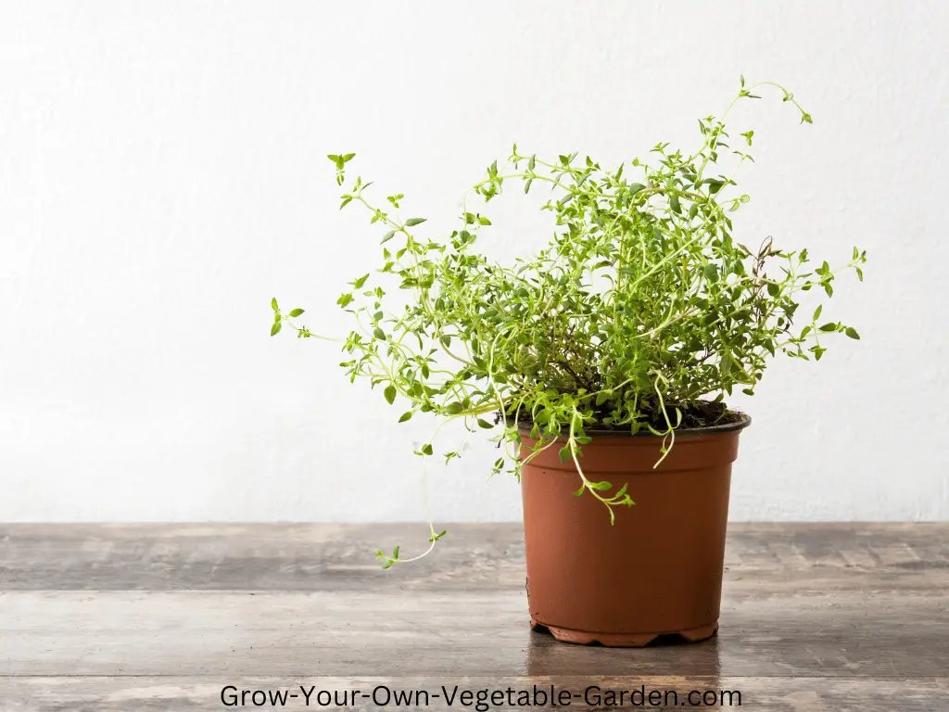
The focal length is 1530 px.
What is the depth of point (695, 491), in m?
0.728
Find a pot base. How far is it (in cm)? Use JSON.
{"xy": [622, 637], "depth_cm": 72.8}
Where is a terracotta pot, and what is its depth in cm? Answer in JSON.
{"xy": [638, 544], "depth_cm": 72.4}
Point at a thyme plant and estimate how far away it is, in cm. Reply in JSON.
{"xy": [584, 305], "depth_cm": 72.2}
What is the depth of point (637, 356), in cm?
69.2
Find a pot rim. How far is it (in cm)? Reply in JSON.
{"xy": [649, 435], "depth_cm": 71.6}
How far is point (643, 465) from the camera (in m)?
0.718
